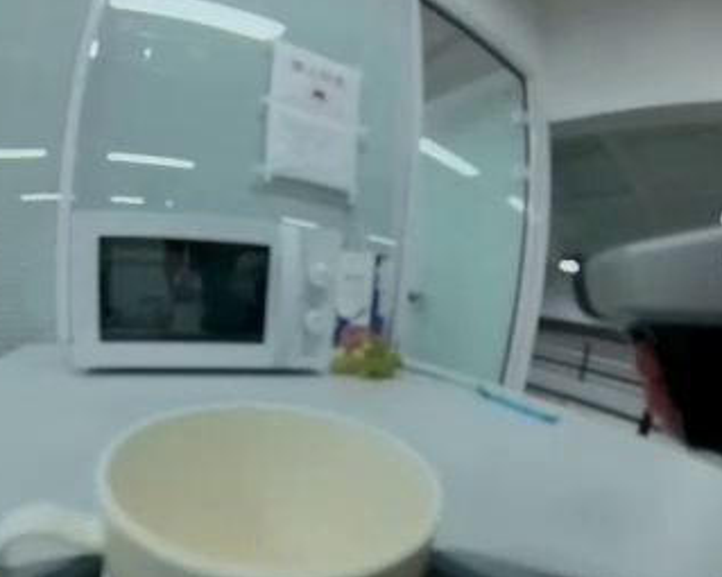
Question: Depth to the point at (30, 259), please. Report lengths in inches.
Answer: 23.4 in

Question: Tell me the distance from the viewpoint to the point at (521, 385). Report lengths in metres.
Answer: 1.859 m

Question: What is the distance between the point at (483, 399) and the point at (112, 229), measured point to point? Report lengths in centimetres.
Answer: 65.2 cm

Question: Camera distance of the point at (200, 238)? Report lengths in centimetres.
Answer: 48.8 cm

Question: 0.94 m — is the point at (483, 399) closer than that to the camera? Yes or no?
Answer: yes

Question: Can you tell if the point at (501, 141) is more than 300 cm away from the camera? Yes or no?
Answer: no

